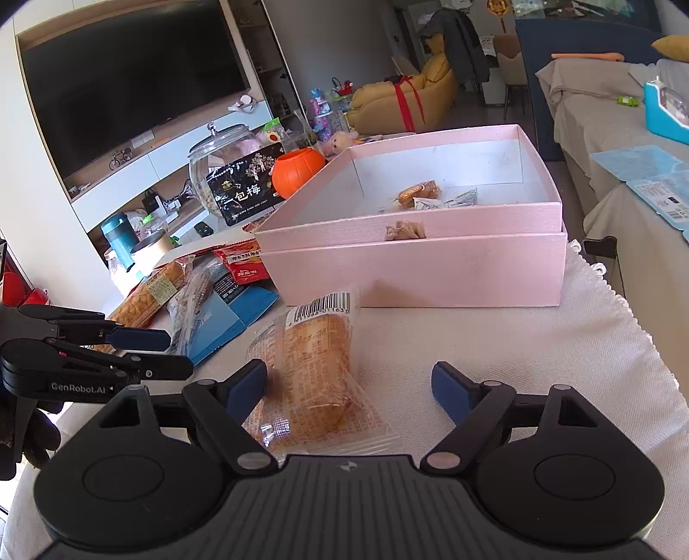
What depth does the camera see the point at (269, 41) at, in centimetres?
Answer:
About 218.9 cm.
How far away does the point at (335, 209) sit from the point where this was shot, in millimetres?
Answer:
About 304 mm.
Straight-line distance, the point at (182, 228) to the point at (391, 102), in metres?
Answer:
About 1.501 m.
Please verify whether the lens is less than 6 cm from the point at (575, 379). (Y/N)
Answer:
N.
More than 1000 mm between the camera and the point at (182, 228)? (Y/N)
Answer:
Y.
